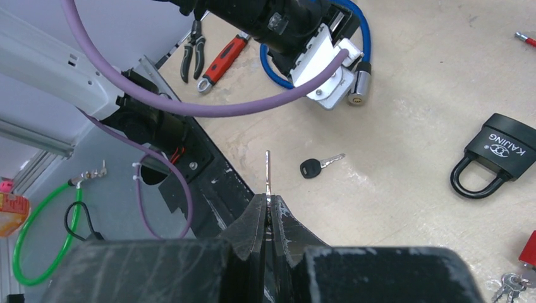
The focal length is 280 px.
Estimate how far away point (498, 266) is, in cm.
26.0
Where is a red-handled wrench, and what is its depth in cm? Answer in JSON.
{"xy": [231, 50], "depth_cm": 51.9}
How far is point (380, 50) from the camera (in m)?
0.395
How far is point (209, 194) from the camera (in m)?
0.438
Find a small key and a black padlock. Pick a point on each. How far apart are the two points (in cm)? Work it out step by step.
Small key: at (311, 166), depth ~ 37.5 cm
Black padlock: at (501, 148), depth ~ 26.9 cm
Difference in the image plane ~ 17.5 cm
Depth difference = 37.5 - 26.9 = 10.6 cm
Total distance = sqrt(difference in the image plane**2 + depth difference**2) = sqrt(17.5**2 + 10.6**2) = 20.5 cm
